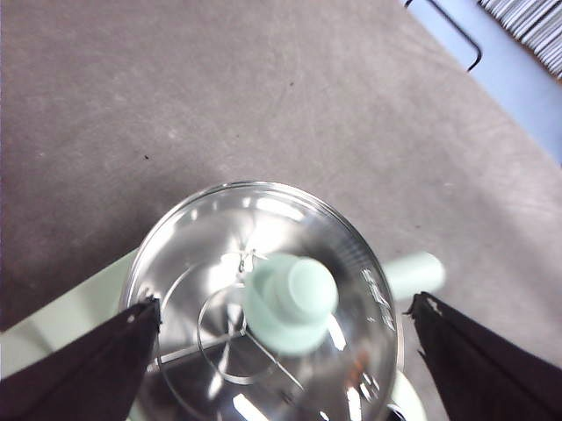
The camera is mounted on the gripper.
Which has the larger distance to the camera, pixel [493, 338] or pixel [375, 379]?
1: pixel [375, 379] 2: pixel [493, 338]
1: pixel [375, 379]
Say the depth of pixel [382, 234].
1: 293 mm 2: 467 mm
2: 467 mm
Is it pixel [434, 373] or pixel [37, 303] that's closer to the camera?
1: pixel [434, 373] 2: pixel [37, 303]
1: pixel [434, 373]
Tell me the distance from the viewpoint to pixel [463, 293].
1: 847 mm 2: 476 mm
2: 476 mm
Find the depth of pixel [284, 158].
1: 459 mm 2: 850 mm
1: 459 mm
dist pixel [382, 234] to pixel [375, 379]?
1: 406 mm 2: 262 mm
2: 262 mm
